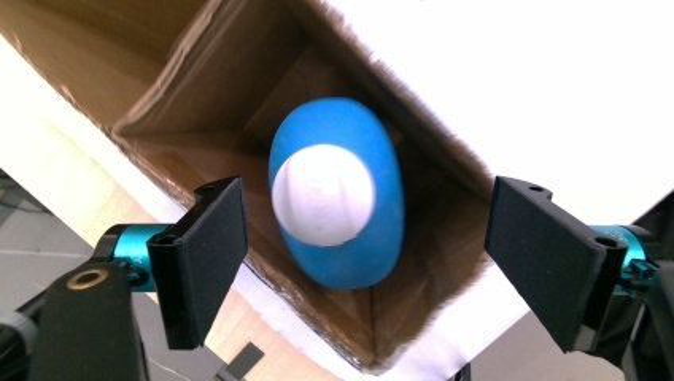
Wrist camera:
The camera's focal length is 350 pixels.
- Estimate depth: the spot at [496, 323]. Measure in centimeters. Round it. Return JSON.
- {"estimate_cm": 31}
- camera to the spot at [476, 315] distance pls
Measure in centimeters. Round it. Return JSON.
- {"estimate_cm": 31}
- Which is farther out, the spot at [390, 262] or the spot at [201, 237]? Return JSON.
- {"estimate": "spot at [390, 262]"}
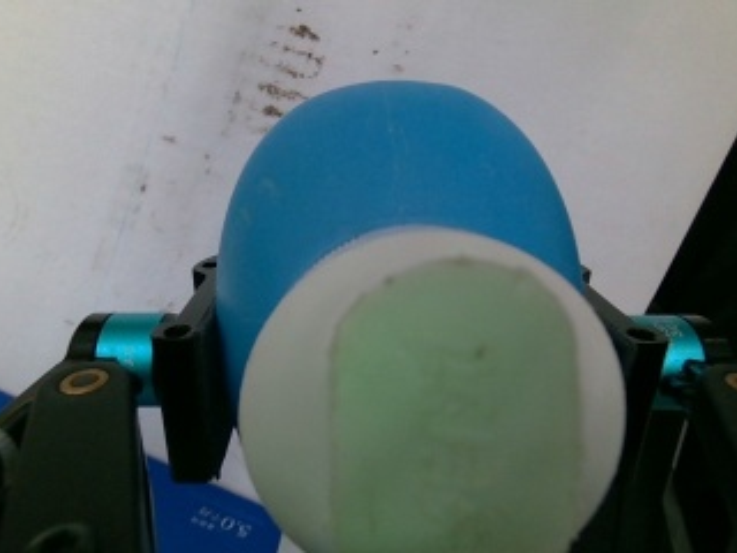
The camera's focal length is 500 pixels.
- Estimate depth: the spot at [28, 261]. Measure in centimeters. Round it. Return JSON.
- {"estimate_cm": 28}
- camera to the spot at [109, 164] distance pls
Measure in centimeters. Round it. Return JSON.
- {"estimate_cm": 28}
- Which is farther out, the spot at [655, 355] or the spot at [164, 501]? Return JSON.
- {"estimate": "spot at [164, 501]"}
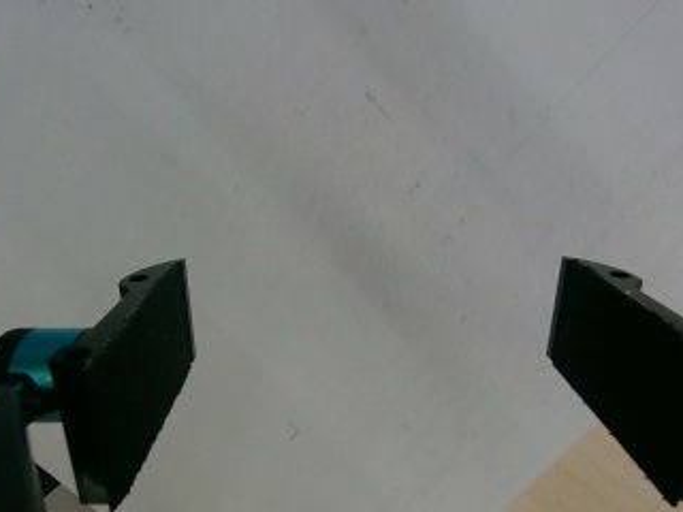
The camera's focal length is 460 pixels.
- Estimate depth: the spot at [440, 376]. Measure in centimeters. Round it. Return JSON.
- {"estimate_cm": 22}
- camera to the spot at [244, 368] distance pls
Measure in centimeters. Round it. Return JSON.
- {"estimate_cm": 22}
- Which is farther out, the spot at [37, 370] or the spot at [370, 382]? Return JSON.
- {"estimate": "spot at [370, 382]"}
